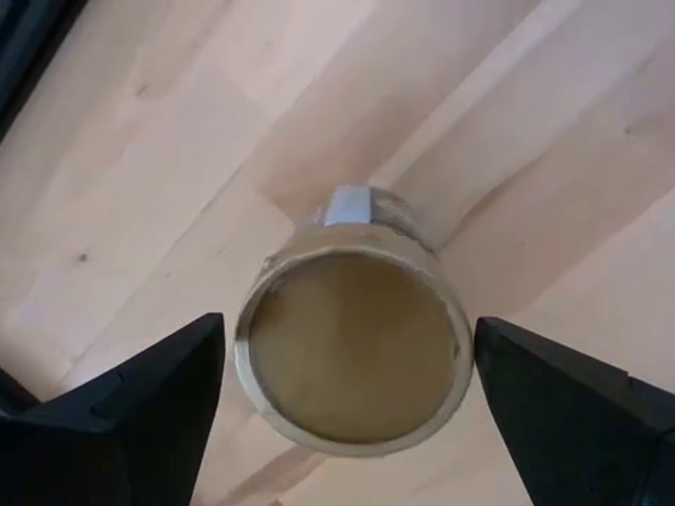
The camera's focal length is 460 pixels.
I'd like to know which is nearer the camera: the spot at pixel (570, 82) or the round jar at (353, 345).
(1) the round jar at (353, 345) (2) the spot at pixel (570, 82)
(1) the round jar at (353, 345)
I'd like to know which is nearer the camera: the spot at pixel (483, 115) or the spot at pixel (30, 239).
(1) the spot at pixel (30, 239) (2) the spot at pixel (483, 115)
(2) the spot at pixel (483, 115)
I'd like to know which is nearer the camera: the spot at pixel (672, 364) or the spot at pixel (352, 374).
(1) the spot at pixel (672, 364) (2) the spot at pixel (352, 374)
(2) the spot at pixel (352, 374)
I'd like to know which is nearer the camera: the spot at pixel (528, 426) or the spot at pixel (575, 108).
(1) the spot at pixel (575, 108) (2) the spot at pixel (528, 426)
(2) the spot at pixel (528, 426)
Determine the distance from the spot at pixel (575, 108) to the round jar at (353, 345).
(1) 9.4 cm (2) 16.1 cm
(2) 16.1 cm
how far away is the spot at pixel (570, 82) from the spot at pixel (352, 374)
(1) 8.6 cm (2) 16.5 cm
(2) 16.5 cm
